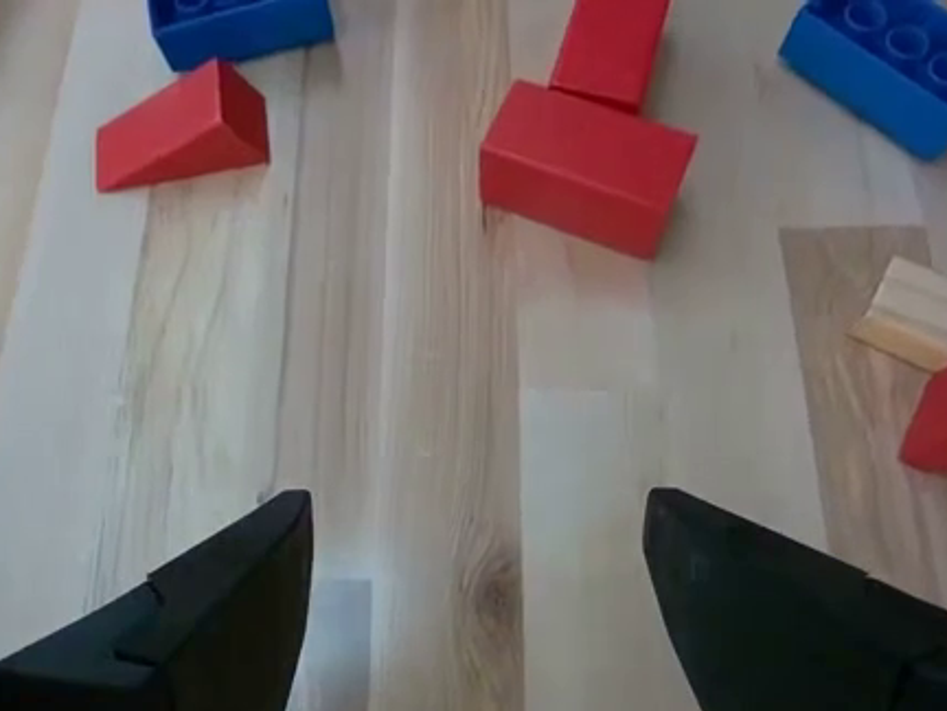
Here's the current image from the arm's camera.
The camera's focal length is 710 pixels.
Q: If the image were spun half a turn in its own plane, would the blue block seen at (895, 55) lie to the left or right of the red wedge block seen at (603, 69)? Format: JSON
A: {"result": "left"}
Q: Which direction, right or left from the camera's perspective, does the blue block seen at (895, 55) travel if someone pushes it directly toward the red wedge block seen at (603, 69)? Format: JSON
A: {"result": "left"}
